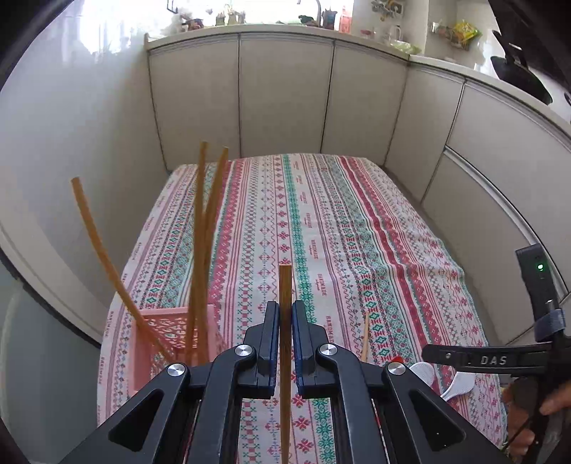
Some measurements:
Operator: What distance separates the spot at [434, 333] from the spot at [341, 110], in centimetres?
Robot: Around 101.4 cm
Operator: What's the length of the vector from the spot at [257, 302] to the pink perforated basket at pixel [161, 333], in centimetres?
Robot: Around 13.3 cm
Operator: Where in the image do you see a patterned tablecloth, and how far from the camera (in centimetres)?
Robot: [320, 221], 41.1 cm
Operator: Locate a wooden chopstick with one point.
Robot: [285, 282]
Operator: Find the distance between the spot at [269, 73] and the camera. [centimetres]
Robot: Around 77.6 cm
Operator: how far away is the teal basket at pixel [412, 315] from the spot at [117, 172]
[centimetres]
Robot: There isn't a teal basket in this view.
